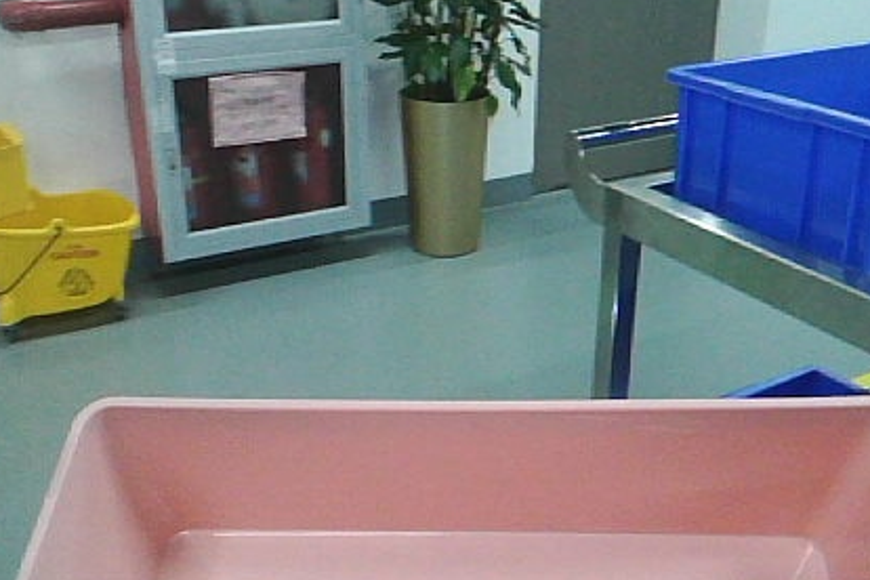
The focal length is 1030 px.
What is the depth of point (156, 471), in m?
0.437
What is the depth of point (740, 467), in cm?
42.8
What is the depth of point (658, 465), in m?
0.427
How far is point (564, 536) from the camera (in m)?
0.471
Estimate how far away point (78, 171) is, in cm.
321.3
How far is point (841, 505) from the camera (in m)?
0.444
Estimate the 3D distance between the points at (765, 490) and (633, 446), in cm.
6.9
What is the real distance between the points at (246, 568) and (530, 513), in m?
0.131
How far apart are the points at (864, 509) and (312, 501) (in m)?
0.235
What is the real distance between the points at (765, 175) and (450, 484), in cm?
96.0
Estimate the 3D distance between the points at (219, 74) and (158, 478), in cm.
271.7
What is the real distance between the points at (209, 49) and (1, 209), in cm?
74.6
